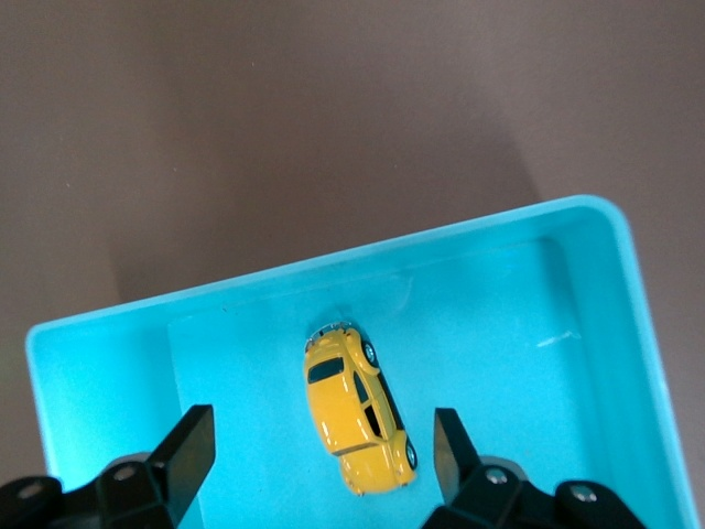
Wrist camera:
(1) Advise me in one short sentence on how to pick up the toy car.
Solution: Grip the toy car gently across its sides and lift it straight up.
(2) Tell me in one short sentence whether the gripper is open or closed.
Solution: The gripper is open.
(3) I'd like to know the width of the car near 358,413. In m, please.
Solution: 0.05 meters
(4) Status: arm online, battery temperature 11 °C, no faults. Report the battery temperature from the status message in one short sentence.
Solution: The battery temperature is 11 °C.
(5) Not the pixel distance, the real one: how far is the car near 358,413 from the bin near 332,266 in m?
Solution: 0.09 meters
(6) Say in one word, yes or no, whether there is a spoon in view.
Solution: No
